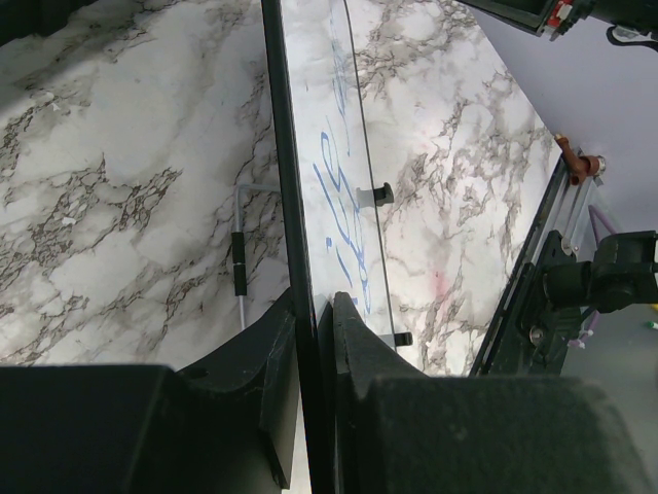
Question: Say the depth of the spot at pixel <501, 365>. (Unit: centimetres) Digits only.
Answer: 50.7

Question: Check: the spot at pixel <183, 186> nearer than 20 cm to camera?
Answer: No

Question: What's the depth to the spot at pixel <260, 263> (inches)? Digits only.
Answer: 14.1

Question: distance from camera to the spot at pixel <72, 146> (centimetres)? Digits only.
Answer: 29.4

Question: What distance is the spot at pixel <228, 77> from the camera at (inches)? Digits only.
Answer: 14.8

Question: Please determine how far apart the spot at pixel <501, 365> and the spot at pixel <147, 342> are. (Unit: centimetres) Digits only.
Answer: 41.7

